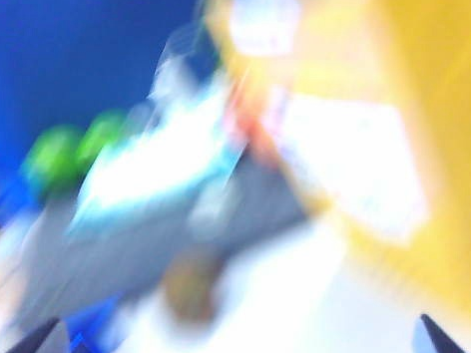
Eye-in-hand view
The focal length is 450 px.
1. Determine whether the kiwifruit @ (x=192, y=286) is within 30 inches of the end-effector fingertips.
yes
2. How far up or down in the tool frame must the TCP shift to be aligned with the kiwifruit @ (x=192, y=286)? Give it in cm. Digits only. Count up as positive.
-23.9
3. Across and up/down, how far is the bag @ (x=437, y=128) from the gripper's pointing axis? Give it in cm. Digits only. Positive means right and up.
+8.3, -3.0
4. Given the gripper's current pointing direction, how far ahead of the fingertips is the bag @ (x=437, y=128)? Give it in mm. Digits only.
139
